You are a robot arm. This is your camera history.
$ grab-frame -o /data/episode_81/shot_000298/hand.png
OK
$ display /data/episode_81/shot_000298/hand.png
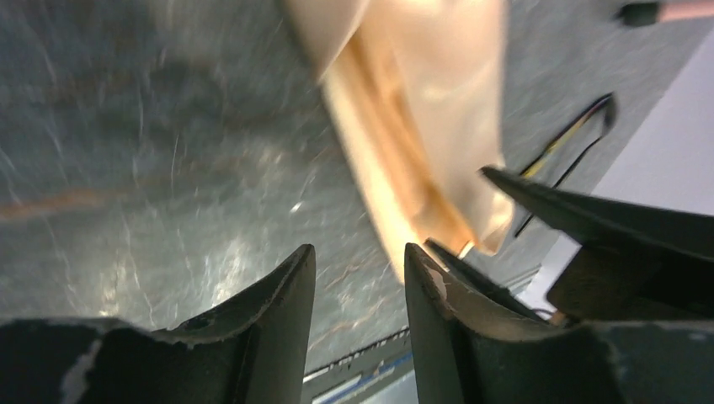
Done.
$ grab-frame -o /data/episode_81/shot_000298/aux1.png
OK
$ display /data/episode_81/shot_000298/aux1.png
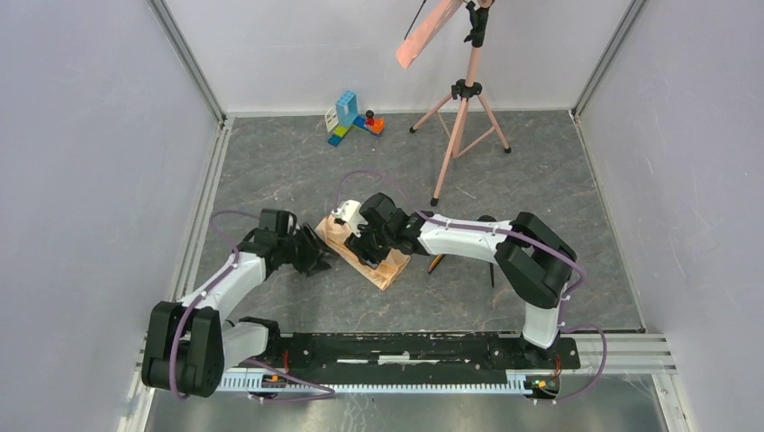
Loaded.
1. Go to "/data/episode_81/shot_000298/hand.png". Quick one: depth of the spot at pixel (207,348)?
4.5 cm.
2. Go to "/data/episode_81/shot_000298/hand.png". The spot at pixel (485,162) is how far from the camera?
23.2 cm.
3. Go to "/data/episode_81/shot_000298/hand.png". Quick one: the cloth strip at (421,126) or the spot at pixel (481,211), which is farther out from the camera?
The spot at pixel (481,211).
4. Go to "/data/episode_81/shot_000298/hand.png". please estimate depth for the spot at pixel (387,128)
16.7 cm.
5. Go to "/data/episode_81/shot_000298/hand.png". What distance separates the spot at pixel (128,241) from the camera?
12.6 cm.
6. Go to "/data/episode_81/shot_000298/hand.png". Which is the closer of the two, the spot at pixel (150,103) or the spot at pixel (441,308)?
The spot at pixel (441,308).
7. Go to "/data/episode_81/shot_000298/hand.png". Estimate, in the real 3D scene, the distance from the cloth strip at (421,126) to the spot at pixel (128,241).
12.8 cm.
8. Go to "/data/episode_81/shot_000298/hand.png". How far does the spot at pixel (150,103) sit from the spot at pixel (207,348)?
8.8 cm.
